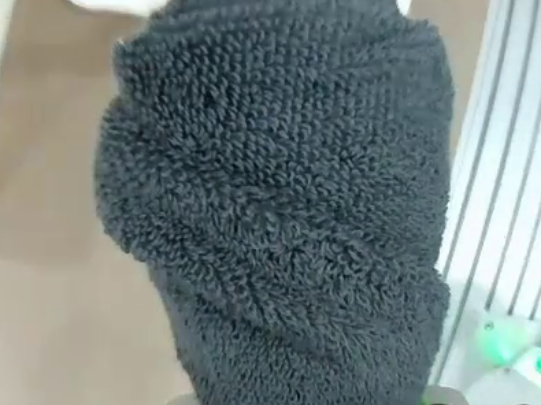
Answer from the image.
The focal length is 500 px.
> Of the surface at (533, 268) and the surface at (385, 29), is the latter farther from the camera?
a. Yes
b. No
b.
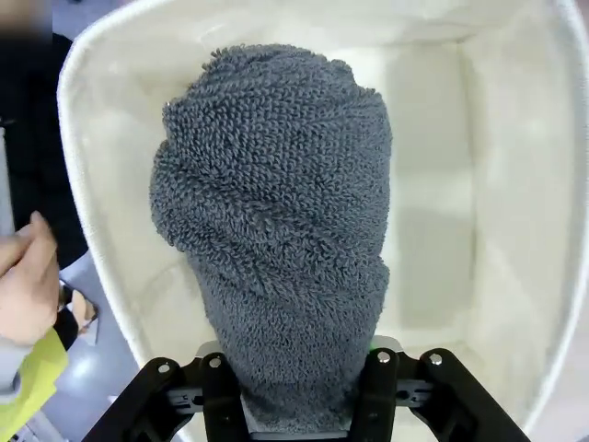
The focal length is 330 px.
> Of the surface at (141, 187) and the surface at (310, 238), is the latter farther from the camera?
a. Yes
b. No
b.
